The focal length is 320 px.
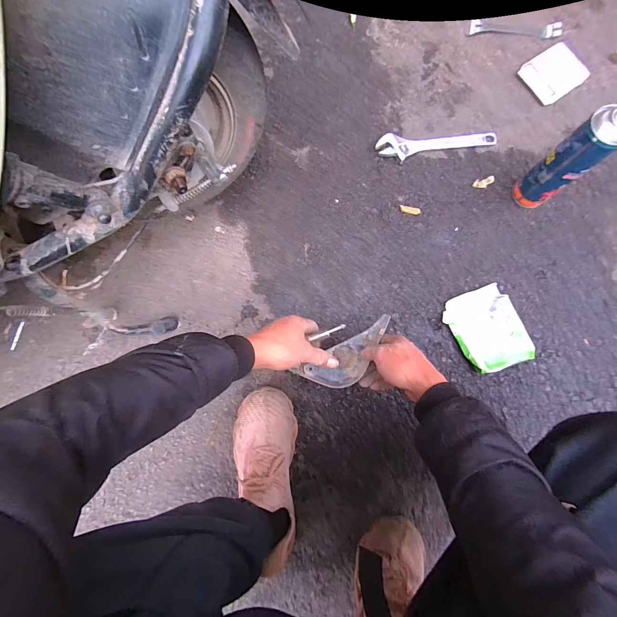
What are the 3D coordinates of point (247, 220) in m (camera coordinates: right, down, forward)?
(-0.129, -0.186, 0.668)

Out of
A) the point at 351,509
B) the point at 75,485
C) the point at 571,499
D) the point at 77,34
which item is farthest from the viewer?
the point at 351,509

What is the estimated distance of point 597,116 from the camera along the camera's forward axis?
0.451m

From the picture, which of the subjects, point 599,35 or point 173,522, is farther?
point 599,35

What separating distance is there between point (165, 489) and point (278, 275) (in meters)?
0.465

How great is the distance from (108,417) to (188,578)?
0.153 metres

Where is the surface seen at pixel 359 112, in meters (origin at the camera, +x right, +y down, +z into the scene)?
(0.111, -0.426, 0.685)

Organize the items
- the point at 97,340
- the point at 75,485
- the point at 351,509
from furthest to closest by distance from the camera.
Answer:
the point at 97,340
the point at 351,509
the point at 75,485

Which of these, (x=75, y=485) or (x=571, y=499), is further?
(x=571, y=499)

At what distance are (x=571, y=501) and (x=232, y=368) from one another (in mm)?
361

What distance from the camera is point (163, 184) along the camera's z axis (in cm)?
42.4

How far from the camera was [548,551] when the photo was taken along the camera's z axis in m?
0.245

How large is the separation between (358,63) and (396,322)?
585mm

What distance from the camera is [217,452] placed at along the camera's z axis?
60.3cm

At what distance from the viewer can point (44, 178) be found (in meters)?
0.314

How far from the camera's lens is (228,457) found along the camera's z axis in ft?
1.971

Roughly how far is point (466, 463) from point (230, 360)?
262 millimetres

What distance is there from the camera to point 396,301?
63.0cm

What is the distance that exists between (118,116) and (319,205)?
41.1 cm

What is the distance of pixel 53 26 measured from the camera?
24.8 cm

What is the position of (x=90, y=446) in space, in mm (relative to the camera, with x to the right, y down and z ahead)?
(-156, 99, 226)

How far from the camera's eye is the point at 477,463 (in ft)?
1.005

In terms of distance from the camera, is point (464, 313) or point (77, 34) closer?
point (77, 34)
